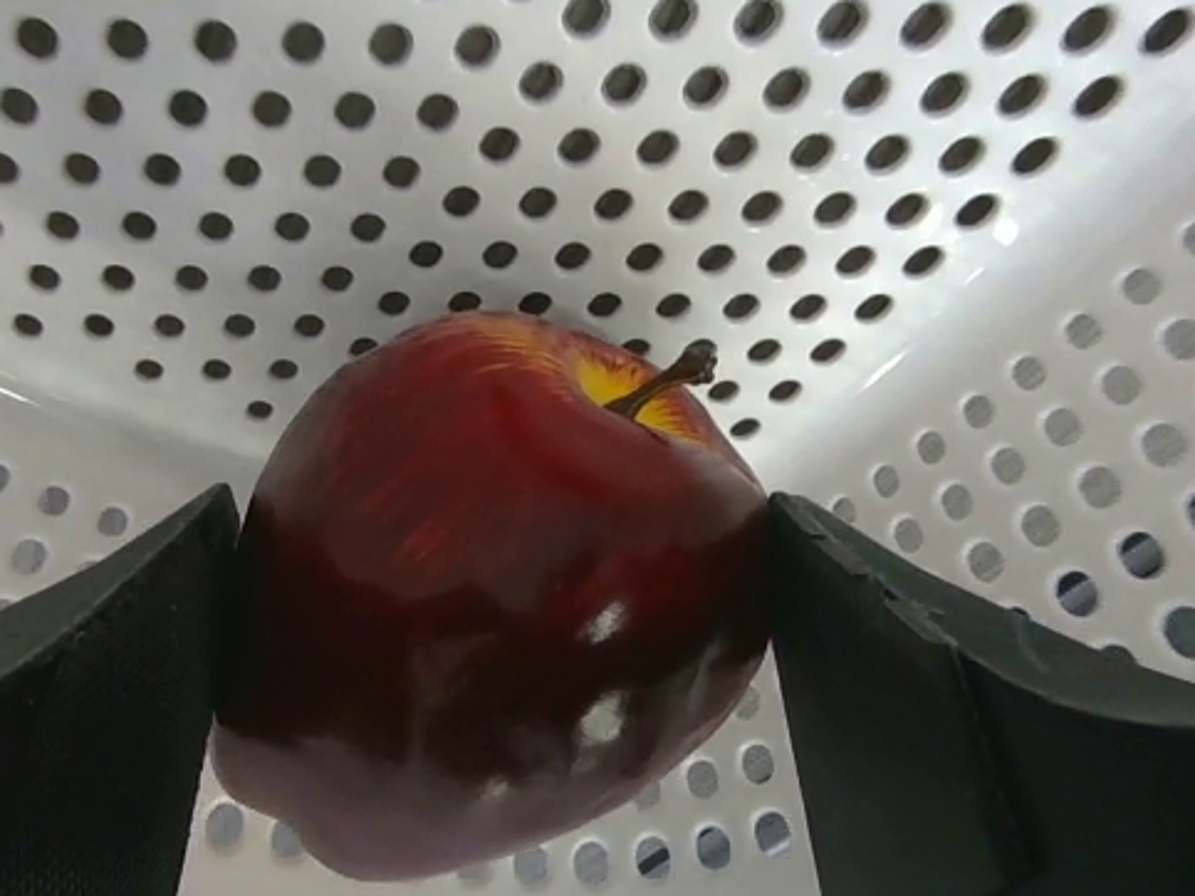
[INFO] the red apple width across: 2.8 inches.
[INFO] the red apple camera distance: 4.3 inches.
